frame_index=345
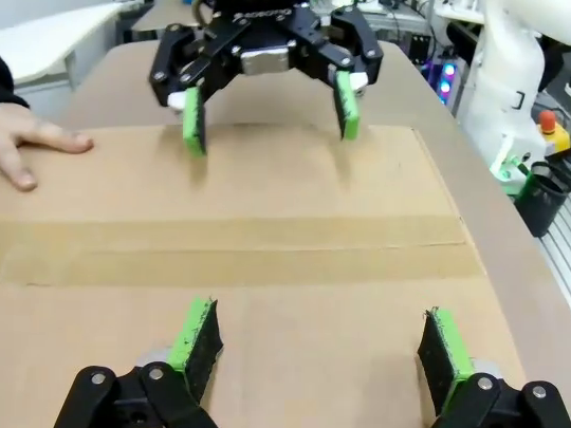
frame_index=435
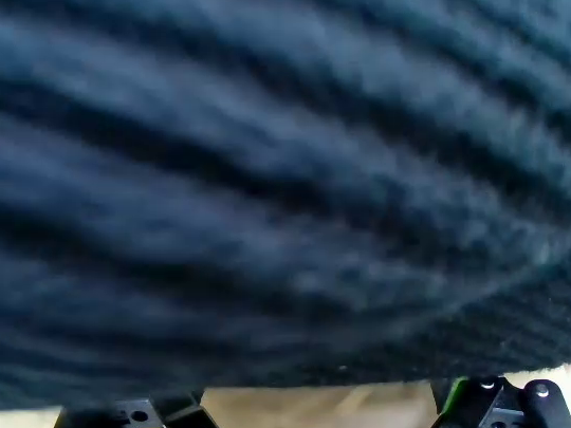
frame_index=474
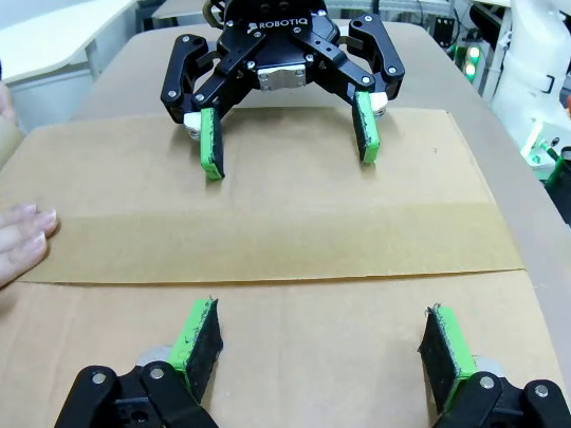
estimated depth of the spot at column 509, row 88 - 54.4 centimetres.
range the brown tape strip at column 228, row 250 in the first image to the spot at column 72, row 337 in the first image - 9.0 centimetres.
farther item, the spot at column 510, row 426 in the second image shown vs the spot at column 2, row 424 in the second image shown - The spot at column 2, row 424 in the second image shown.
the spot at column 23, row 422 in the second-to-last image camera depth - 20.6 centimetres.
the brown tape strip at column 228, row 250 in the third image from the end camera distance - 19.4 centimetres.
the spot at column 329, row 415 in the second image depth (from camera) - 20.6 centimetres.
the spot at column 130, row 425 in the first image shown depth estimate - 9.5 centimetres.
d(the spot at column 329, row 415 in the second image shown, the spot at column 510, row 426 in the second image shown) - 12.4 centimetres.
